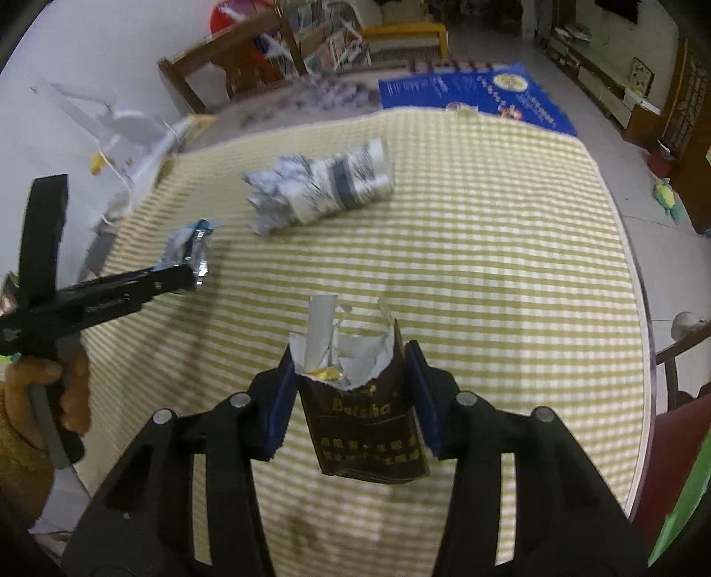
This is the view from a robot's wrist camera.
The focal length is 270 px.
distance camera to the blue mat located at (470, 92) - 0.29 m
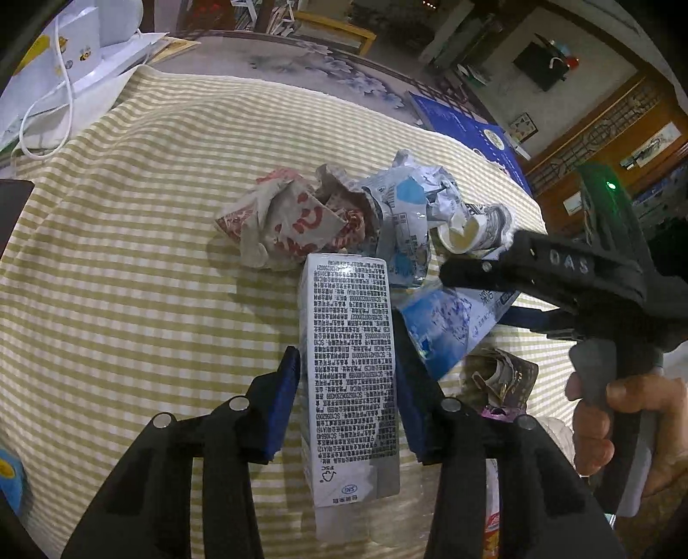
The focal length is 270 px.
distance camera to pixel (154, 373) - 0.11 m
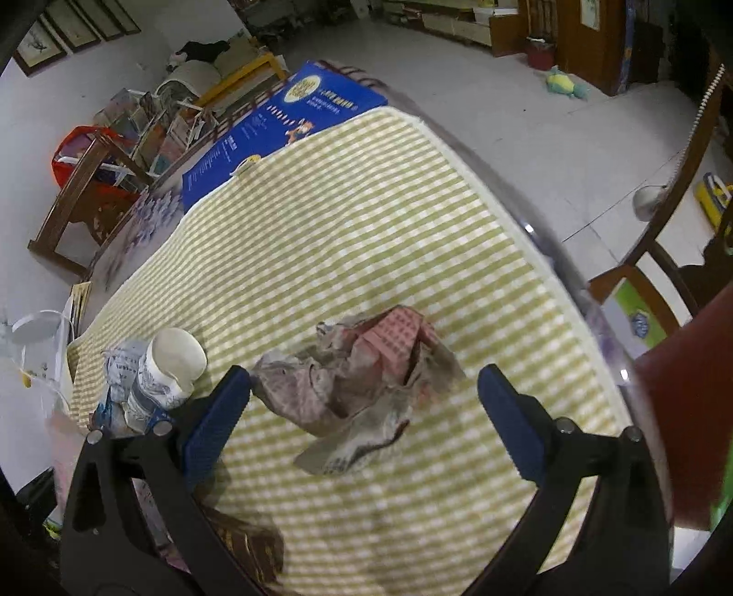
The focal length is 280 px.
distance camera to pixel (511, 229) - 0.15 m
